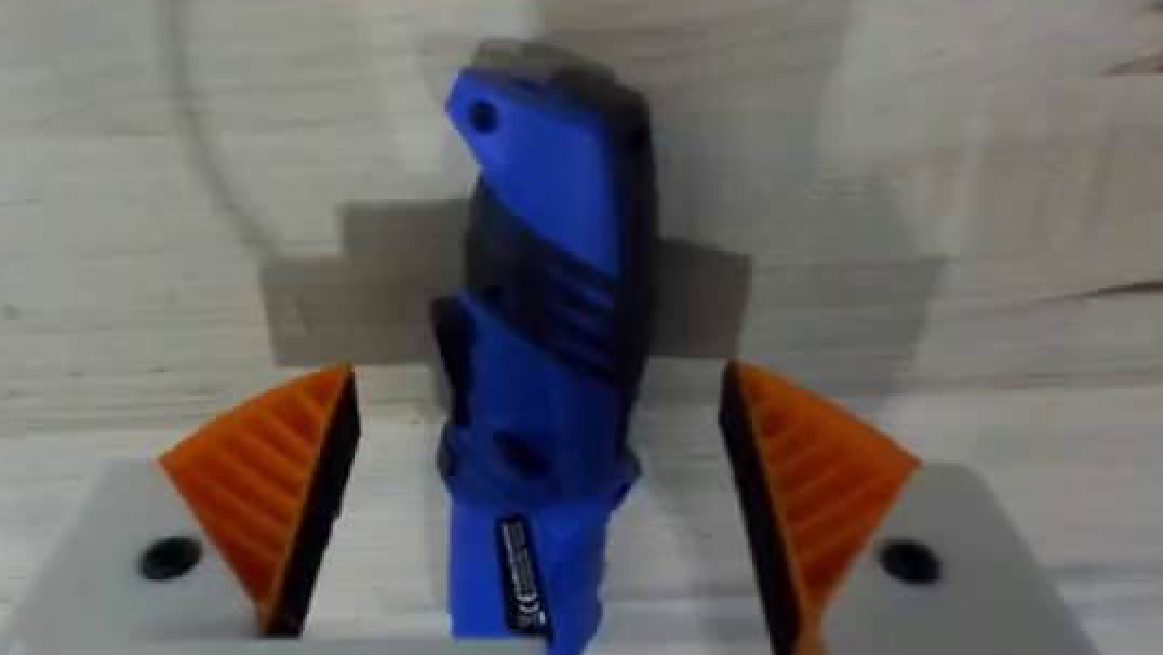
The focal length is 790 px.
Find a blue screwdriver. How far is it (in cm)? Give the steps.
Location: (550, 344)
Edges: (442, 360), (641, 374)
Apparent span = √((641 − 442)² + (374 − 360)²) = 199 px
Real span ≈ 5.0 cm
Depth = focal length × real span ÷ apparent span = 790 × 5.0 ÷ 199 = 19.8 cm
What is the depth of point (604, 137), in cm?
16.2
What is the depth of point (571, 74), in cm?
18.8
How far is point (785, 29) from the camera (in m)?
0.183
